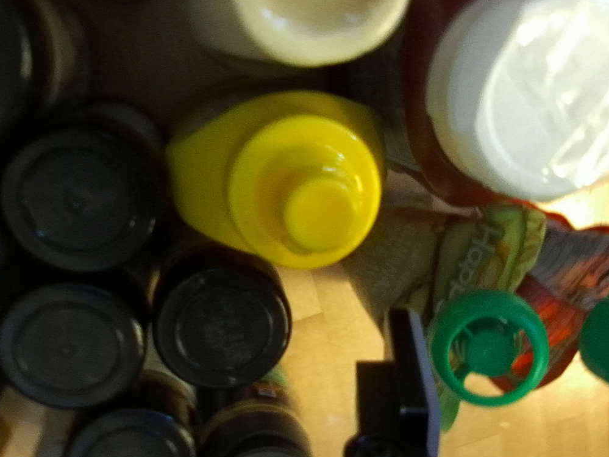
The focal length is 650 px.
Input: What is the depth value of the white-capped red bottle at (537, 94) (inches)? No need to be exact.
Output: about 6 in
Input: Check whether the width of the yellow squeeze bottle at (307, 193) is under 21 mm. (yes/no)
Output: no
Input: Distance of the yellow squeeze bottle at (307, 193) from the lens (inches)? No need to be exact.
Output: about 6 in
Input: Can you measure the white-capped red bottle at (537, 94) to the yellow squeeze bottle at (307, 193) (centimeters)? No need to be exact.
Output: about 6 cm
